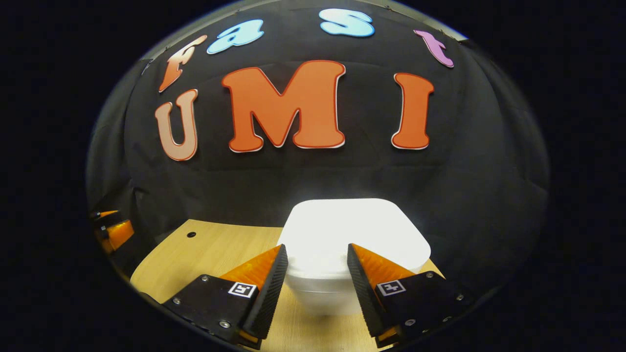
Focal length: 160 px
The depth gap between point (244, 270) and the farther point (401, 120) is 12.6 in.
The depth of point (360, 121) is 16.8 in.
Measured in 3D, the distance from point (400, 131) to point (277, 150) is 15.9 in.
